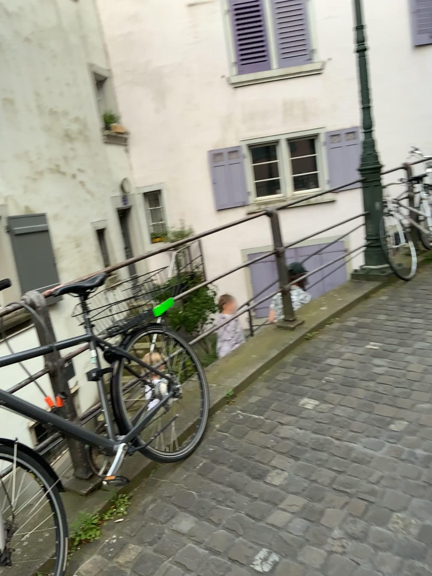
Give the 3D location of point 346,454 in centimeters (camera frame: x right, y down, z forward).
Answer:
(61, 79, 226)

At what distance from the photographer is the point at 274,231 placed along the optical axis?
3.64 metres

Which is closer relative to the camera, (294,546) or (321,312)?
(294,546)

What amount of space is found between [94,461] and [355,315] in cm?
242

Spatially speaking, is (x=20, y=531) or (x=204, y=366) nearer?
(x=20, y=531)

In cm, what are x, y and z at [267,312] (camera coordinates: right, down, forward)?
(46, 24, 436)

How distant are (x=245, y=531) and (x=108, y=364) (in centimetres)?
93

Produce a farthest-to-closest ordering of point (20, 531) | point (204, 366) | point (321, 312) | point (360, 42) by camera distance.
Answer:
point (360, 42)
point (321, 312)
point (204, 366)
point (20, 531)

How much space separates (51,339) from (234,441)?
1.07 meters

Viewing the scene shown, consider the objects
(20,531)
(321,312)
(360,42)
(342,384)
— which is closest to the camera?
(20,531)

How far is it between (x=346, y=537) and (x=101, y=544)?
972 mm

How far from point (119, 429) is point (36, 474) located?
1.60 feet

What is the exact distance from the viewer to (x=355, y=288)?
4.47 meters

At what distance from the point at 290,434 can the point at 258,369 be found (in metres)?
0.77

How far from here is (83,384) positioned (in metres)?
2.27

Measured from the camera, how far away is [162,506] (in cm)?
212

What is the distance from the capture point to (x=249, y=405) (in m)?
2.81

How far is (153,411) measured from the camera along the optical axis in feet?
7.70

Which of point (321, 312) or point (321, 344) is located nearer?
point (321, 344)

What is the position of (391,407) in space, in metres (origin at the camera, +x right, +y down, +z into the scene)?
(0.93, 0.65, 2.58)

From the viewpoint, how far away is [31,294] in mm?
2123

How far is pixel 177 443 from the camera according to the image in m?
2.51

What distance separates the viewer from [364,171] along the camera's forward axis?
447 cm
